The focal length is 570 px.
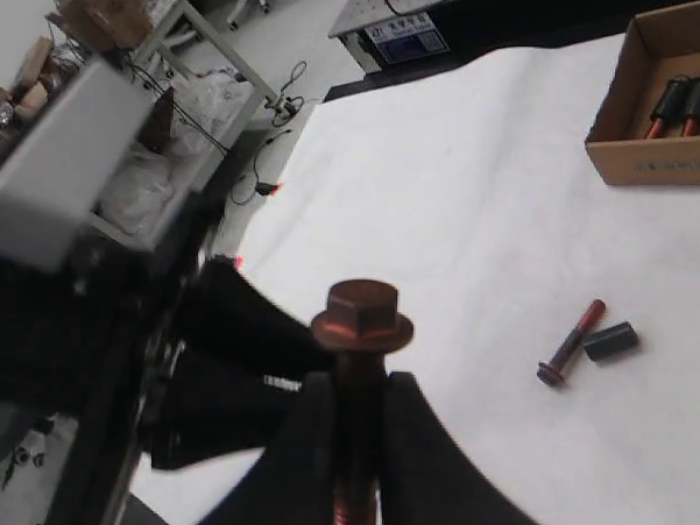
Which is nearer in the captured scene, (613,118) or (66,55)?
(613,118)

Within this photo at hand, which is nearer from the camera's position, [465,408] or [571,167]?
[465,408]

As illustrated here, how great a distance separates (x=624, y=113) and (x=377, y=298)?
48.1 centimetres

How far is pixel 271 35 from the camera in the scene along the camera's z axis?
3631 millimetres

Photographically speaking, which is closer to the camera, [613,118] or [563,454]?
[563,454]

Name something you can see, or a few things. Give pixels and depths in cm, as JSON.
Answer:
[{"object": "copper bolt", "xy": [360, 332], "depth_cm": 9.8}]

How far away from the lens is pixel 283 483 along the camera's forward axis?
7.8cm

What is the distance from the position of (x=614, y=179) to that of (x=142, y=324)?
415 millimetres

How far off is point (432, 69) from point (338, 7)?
266.3 cm

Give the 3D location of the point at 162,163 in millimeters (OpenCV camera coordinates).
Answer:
(-869, -460, 2654)

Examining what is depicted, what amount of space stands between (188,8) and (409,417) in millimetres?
2806

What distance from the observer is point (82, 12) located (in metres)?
2.325

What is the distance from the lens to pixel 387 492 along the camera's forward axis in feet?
0.297

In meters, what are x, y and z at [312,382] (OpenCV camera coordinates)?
(-0.007, 0.023, 0.111)

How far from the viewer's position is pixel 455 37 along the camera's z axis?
78.8 cm

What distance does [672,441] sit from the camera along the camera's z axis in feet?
1.185

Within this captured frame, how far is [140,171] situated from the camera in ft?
8.296

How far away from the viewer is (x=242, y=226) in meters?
2.537
